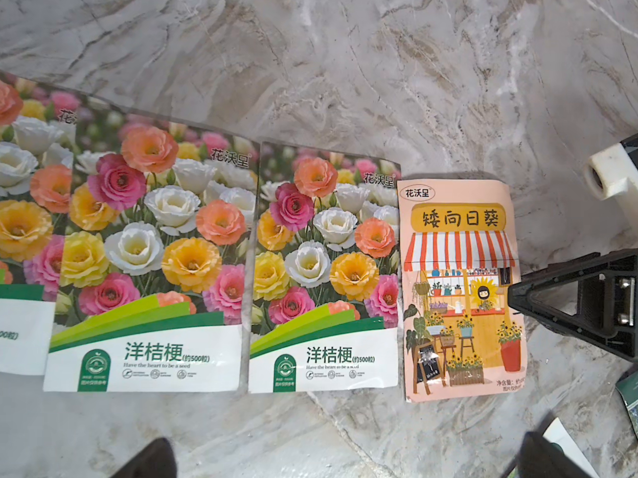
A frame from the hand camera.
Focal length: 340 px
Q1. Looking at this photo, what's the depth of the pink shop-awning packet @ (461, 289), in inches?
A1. 11.2in

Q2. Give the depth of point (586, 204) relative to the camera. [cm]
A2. 32.4cm

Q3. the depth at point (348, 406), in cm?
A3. 25.7cm

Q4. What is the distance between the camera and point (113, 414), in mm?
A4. 230mm

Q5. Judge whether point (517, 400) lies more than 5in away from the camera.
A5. yes

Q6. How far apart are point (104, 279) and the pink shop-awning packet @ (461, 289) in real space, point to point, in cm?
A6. 26.8cm

